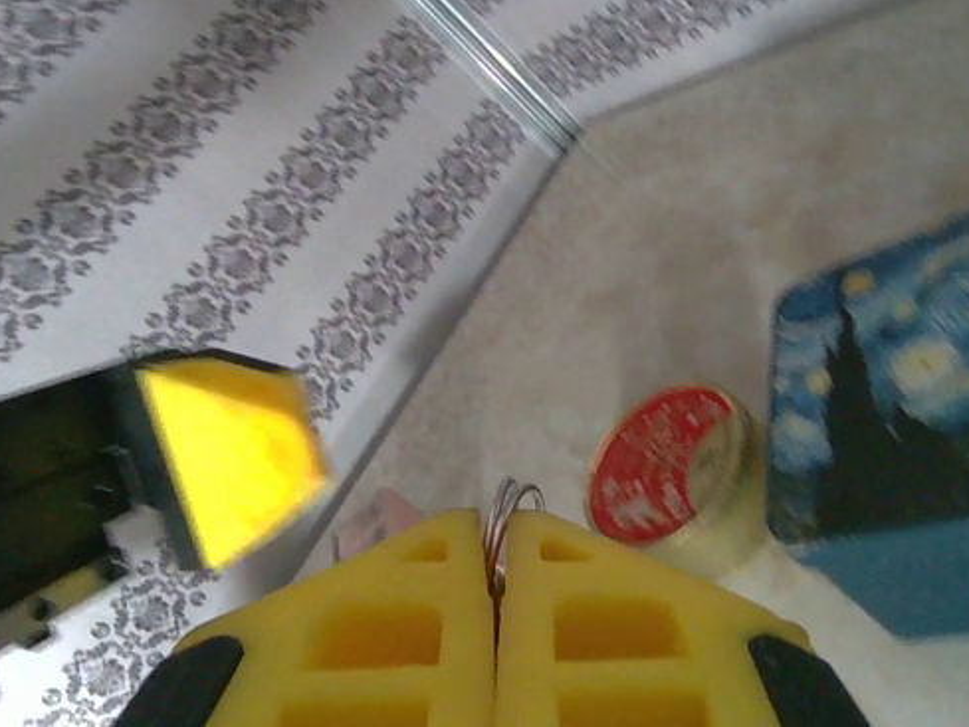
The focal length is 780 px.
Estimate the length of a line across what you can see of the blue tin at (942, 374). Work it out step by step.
Physical size ≈ 14.8 cm
Edge pixels: (942, 226), (942, 632)
Size in the image = 632 − 226 = 406 px
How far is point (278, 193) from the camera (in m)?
0.790
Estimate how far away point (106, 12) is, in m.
0.721
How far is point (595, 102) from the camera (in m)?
0.894
